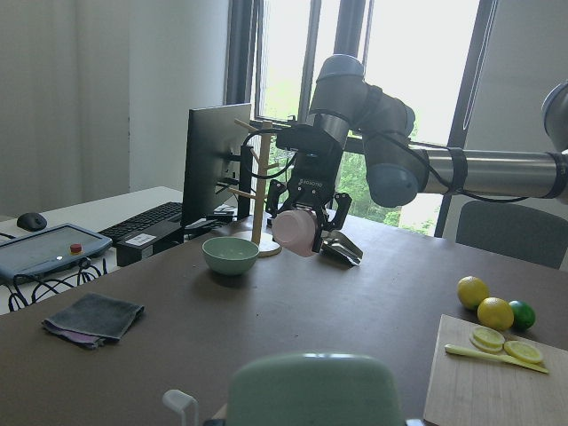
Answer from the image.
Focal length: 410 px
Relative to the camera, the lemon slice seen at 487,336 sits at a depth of 78.6 cm.
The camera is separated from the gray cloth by 72.9 cm.
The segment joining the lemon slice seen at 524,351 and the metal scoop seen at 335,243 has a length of 52.9 cm.
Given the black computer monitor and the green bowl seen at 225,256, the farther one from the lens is the black computer monitor.
